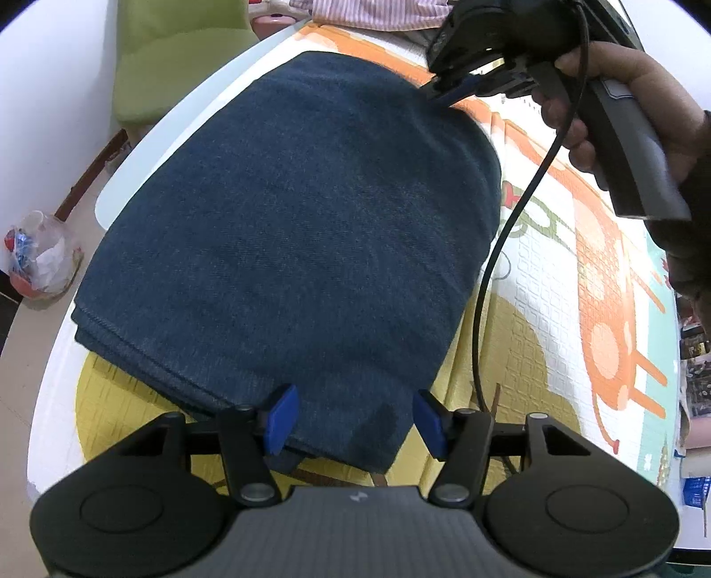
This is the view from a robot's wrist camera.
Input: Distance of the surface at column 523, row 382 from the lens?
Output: Estimated at 0.260 meters.
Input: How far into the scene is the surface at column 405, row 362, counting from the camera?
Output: 0.188 meters.
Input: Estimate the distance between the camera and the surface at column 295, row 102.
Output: The surface at column 295, row 102 sits about 0.186 meters away.
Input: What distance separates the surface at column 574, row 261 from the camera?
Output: Close to 0.331 meters.
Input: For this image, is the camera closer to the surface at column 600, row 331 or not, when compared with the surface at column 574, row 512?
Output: No
